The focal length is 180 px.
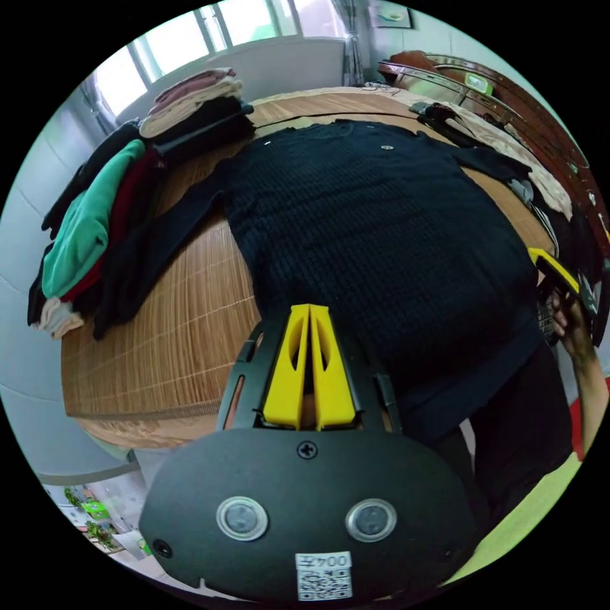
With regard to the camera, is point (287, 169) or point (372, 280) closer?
point (372, 280)

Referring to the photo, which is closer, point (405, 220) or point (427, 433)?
point (427, 433)

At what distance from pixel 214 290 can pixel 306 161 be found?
34.5cm

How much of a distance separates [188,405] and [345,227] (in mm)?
349

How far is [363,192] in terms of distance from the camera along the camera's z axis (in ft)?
0.89

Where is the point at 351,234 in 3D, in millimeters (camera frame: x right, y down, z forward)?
(65, -113, 245)

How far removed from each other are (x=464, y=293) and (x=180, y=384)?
42.7 centimetres

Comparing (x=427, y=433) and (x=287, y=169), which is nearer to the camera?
(x=427, y=433)

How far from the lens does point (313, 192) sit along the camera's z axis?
28.2 cm

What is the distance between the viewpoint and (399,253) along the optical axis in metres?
0.23

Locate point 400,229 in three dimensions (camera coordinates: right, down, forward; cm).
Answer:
(14.3, -12.6, 23.7)

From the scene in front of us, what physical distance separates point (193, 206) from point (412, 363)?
50.4 centimetres

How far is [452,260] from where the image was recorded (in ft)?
0.68

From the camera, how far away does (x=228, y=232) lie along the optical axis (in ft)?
0.94

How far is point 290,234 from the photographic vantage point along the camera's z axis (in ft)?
0.84

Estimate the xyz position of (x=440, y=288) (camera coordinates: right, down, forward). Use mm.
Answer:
(178, -31, 201)

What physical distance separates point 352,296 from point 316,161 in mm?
332

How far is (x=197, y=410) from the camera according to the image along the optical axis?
199 millimetres

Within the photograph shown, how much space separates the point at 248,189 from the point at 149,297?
29.2 centimetres

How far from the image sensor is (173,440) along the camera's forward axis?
0.638ft

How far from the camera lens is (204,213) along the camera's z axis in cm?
28.9
